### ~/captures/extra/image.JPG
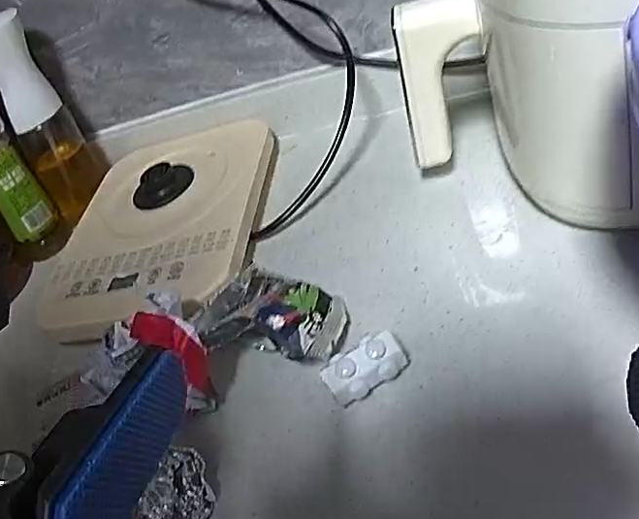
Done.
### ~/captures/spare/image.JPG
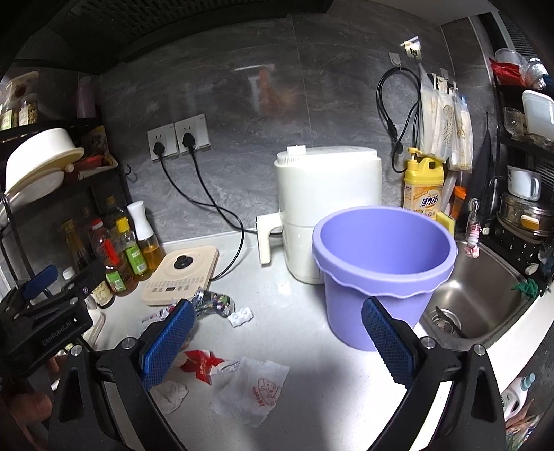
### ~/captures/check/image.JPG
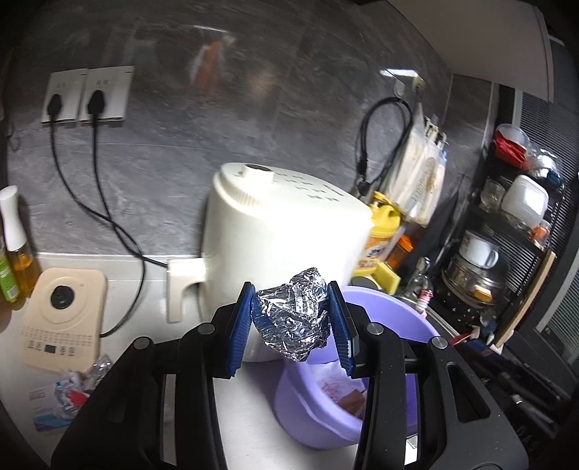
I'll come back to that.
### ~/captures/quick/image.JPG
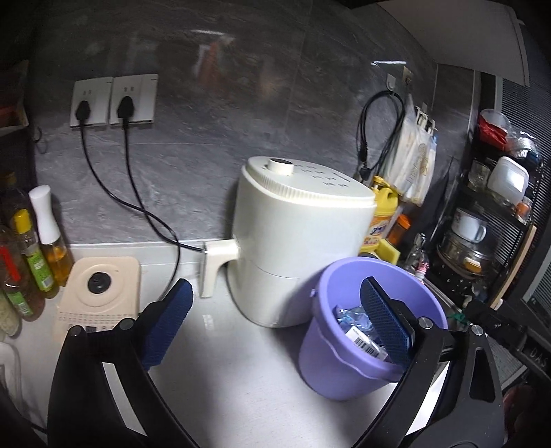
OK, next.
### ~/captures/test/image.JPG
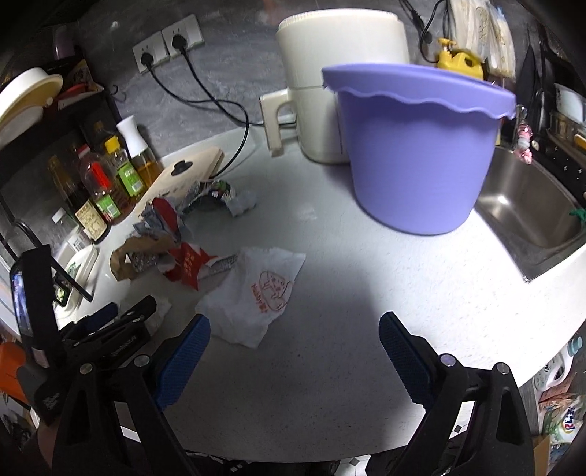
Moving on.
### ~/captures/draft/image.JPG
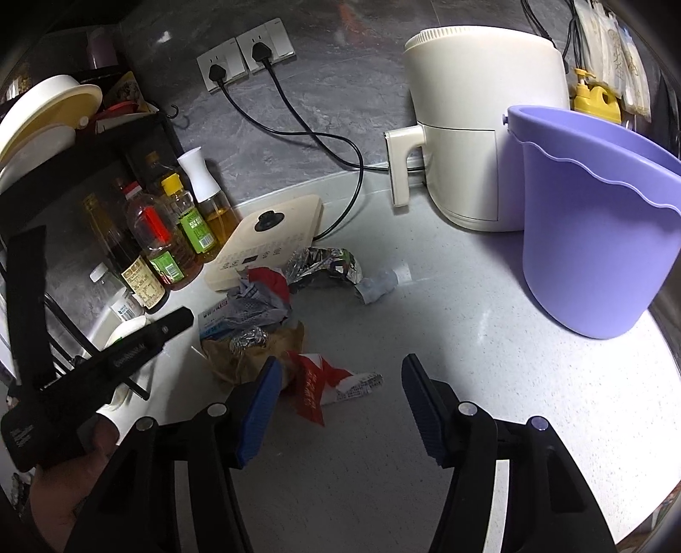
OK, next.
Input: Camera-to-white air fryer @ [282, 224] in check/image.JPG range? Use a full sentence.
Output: The depth of the white air fryer @ [282, 224] in check/image.JPG is 19.9 centimeters.
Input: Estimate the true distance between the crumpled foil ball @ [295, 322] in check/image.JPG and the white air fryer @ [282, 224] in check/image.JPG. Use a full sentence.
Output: From the crumpled foil ball @ [295, 322] in check/image.JPG to the white air fryer @ [282, 224] in check/image.JPG it is 10.9 centimeters.
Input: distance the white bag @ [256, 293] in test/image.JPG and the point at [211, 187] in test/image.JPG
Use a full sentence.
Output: Between the white bag @ [256, 293] in test/image.JPG and the point at [211, 187] in test/image.JPG, the distance is 18.9 centimeters.
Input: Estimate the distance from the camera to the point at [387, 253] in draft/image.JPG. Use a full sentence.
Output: Judging by eye, the point at [387, 253] in draft/image.JPG is 32.3 centimeters from the camera.
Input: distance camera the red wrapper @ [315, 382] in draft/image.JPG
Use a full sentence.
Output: Seen from the camera, the red wrapper @ [315, 382] in draft/image.JPG lies at a depth of 19.0 centimeters.
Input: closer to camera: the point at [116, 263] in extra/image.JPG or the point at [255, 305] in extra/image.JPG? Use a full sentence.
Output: In the comparison between the point at [116, 263] in extra/image.JPG and the point at [255, 305] in extra/image.JPG, the closer to the camera is the point at [255, 305] in extra/image.JPG.
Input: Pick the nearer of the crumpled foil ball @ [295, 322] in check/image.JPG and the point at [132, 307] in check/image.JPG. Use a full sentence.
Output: Between the crumpled foil ball @ [295, 322] in check/image.JPG and the point at [132, 307] in check/image.JPG, the lens is nearest to the crumpled foil ball @ [295, 322] in check/image.JPG.
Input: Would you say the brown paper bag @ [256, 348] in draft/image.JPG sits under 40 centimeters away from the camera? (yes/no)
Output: yes
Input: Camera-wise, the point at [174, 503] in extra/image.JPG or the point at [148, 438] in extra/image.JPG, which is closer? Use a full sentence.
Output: The point at [174, 503] in extra/image.JPG and the point at [148, 438] in extra/image.JPG differ in depth, and the closer of them is the point at [148, 438] in extra/image.JPG.
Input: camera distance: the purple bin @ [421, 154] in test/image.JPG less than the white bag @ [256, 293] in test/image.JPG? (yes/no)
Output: yes
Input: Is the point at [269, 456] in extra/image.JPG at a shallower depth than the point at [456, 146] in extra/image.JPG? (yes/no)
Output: yes
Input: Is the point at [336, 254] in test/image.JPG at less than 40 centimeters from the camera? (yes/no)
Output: yes
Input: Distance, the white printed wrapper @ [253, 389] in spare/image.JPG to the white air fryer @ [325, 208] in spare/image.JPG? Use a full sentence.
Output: distance from the white printed wrapper @ [253, 389] in spare/image.JPG to the white air fryer @ [325, 208] in spare/image.JPG is roughly 30.1 centimeters
